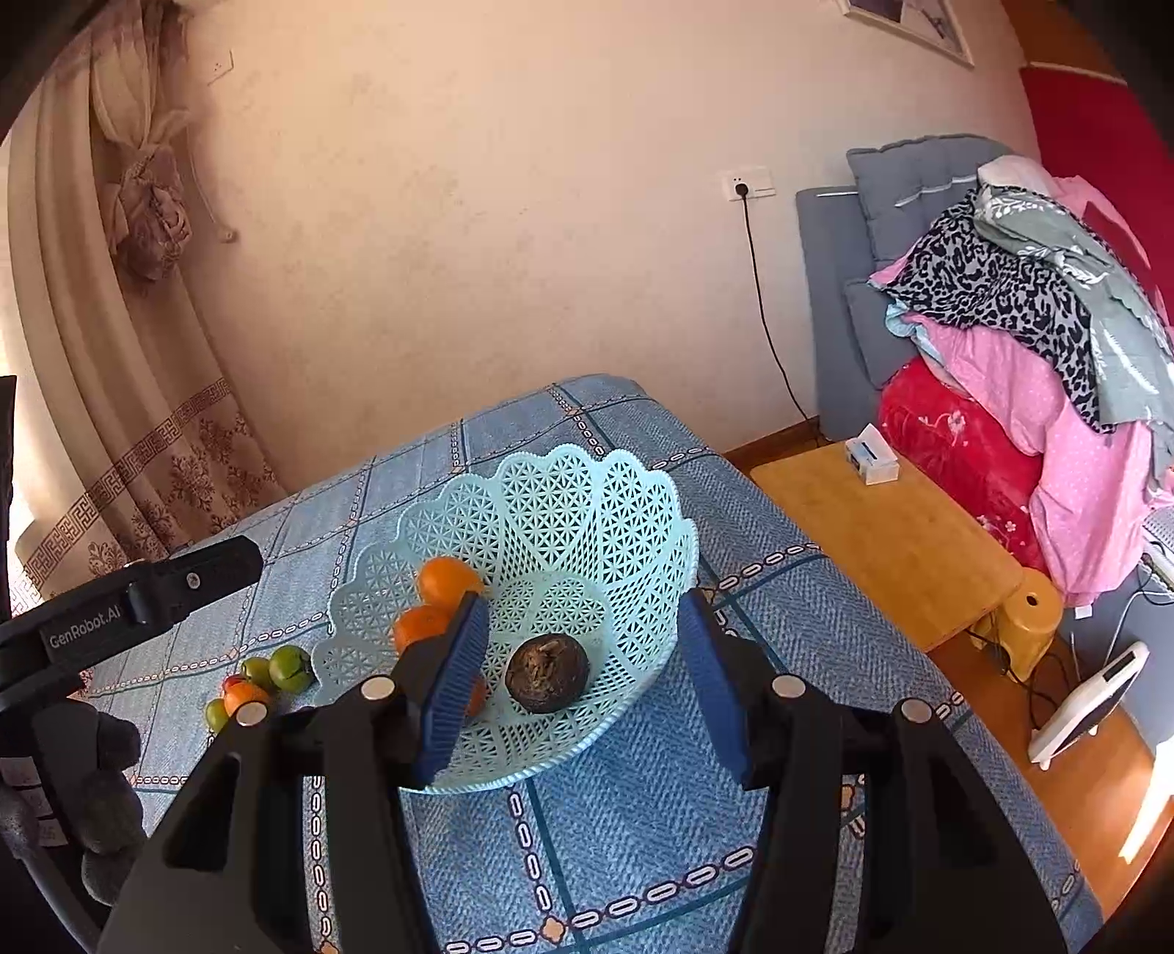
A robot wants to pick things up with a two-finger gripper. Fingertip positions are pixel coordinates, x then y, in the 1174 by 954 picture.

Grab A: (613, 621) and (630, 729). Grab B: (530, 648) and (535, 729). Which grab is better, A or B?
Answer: B

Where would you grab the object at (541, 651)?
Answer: [[499, 714], [606, 647]]

